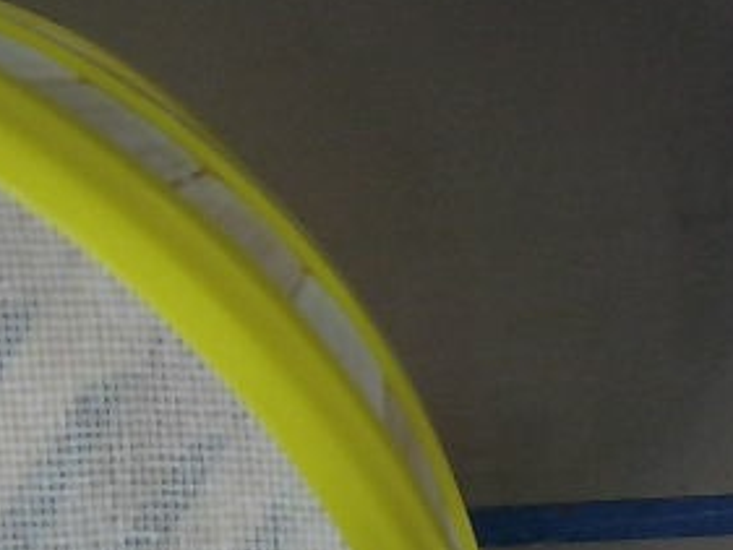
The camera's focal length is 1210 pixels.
In three-dimensional space, how far apart are the spot at pixel 126,478 and the spot at pixel 369,102?
[A] 103.7 centimetres
[B] 25.5 centimetres
[C] 12.7 centimetres
[D] 51.5 centimetres
Answer: C
Work out how far the spot at pixel 105,501 is from the camera's viewpoint.
[A] 44.6 centimetres
[B] 9.9 centimetres
[C] 16.4 centimetres
[D] 27.0 centimetres
Answer: C
Estimate the distance between the camera and the spot at pixel 126,478.
[A] 10.1 centimetres
[B] 16.2 centimetres
Answer: B
What's the spatial distance between the spot at pixel 671,61 and the spot at pixel 105,501?
[A] 114.4 centimetres
[B] 30.6 centimetres
[C] 59.2 centimetres
[D] 15.9 centimetres
Answer: D
